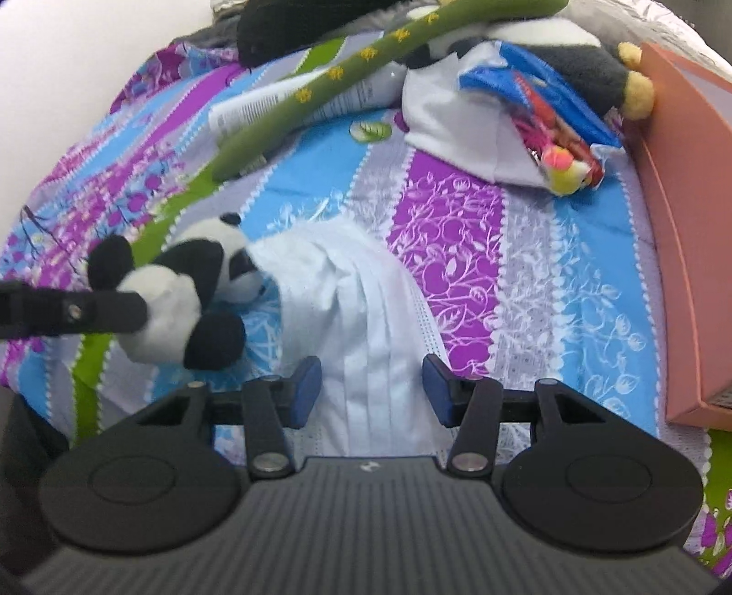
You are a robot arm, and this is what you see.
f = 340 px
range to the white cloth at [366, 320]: 14.5cm
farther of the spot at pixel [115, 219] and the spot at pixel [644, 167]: the spot at pixel [115, 219]
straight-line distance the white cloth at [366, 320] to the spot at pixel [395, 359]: 2.1cm
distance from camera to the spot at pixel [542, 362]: 15.9cm
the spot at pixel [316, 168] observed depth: 28.1cm
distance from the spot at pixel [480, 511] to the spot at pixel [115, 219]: 39.1cm
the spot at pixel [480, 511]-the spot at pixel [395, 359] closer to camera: the spot at pixel [480, 511]
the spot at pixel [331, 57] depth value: 43.5cm
